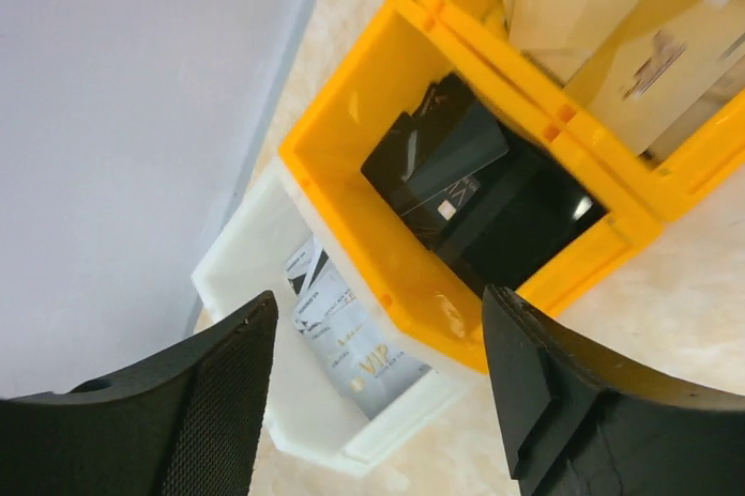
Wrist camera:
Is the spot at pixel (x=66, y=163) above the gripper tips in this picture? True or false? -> true
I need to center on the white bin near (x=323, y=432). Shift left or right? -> left
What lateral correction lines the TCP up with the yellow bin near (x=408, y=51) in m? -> 0.012 to the right
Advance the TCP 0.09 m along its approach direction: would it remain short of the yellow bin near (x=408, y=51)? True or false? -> true
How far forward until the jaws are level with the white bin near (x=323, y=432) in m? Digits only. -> 0.017
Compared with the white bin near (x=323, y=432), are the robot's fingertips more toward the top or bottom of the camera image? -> top
